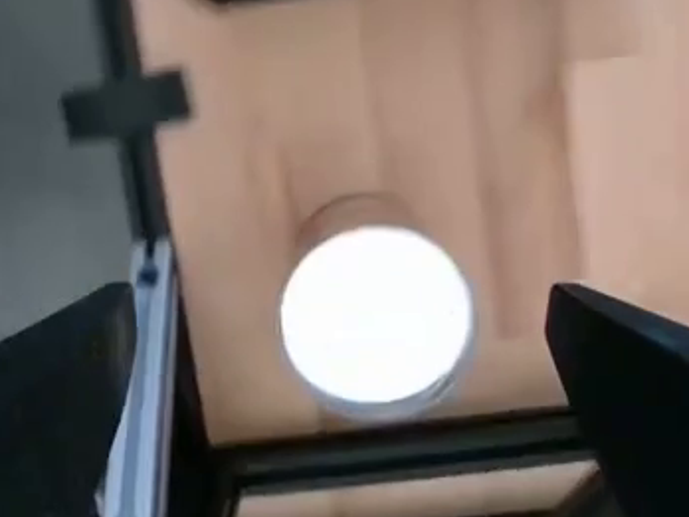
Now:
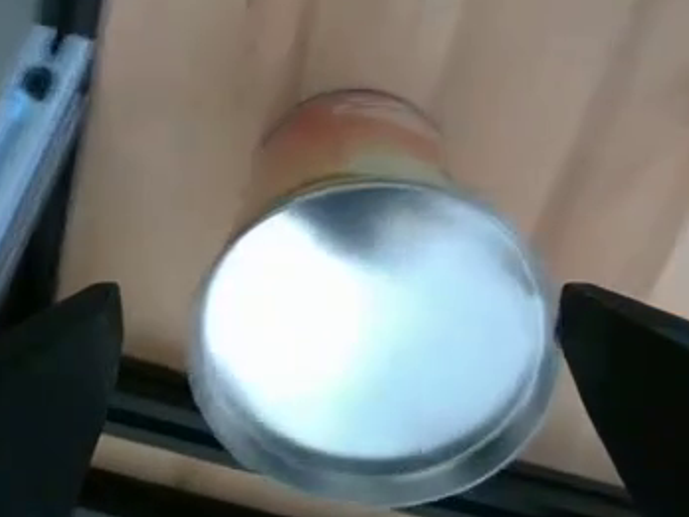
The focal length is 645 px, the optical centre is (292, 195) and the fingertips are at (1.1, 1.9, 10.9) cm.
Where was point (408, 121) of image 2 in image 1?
[371, 206]
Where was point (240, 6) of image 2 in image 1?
[246, 185]
